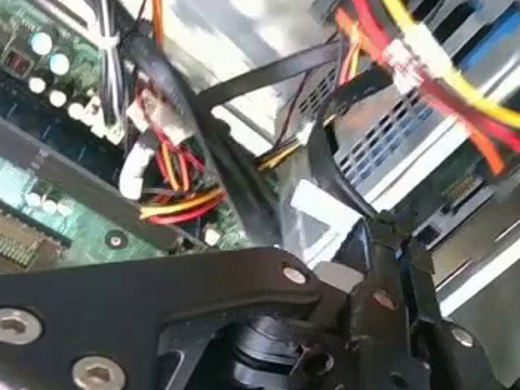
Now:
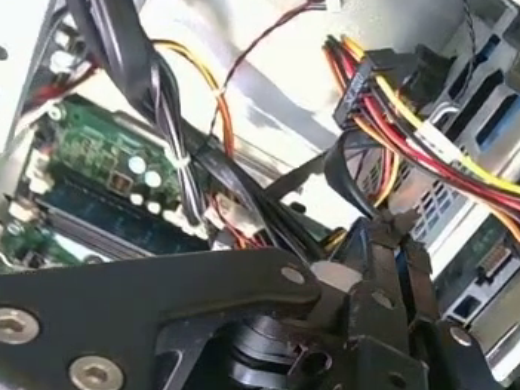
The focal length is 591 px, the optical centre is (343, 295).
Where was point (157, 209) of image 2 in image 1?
[62, 102]
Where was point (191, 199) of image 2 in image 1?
[113, 91]
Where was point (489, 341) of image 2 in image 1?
[440, 275]
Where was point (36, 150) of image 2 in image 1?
out of view
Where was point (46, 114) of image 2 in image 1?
out of view
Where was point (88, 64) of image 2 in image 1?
out of view
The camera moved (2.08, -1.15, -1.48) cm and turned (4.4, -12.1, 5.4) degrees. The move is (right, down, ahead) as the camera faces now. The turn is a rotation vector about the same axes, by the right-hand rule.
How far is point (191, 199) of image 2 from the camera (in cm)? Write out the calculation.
Match in image 1: (113, 91)
Lens distortion: small
With the camera's turn undone = (113, 91) rotated by (-4.4, 12.1, -5.4) degrees = (236, 166)
Parallax in x = 236 - 191 = 45 px
Pixels from centre = 236 - 343 = -107 px
Depth = (focal length * move right - pixels from centre * move ahead) / parallax = (591 * 2.08 - (-107) * (-1.48)) / 45 = (1229.28 - 158.36) / 45 = 1070.92 / 45 = 23.8 cm
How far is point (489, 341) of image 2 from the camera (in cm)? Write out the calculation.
Match in image 1: (440, 275)
Lens distortion: small
With the camera's turn undone = (440, 275) rotated by (-4.4, 12.1, -5.4) degrees = (574, 305)
Parallax in x = 574 - 489 = 85 px
Pixels from centre = 574 - 343 = 231 px
Depth = (focal length * move right - pixels from centre * move ahead) / parallax = (591 * 2.08 - 231 * (-1.48)) / 85 = (1229.28 - (-341.88)) / 85 = 1571.16 / 85 = 18.5 cm
